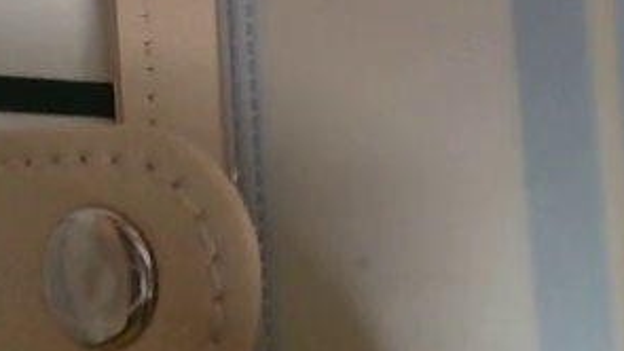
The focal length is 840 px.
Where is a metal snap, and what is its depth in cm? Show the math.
Position in the image: (98, 254)
Edge pixels: (100, 208), (100, 345)
Apparent span = 345 - 208 = 137 px
Physical span ≈ 1.0 cm
Depth = focal length · physical span / apparent span = 840 · 1.0 / 137 = 6.1 cm
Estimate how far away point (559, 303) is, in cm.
11.3
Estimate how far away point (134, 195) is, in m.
0.061
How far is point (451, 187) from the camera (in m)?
0.106
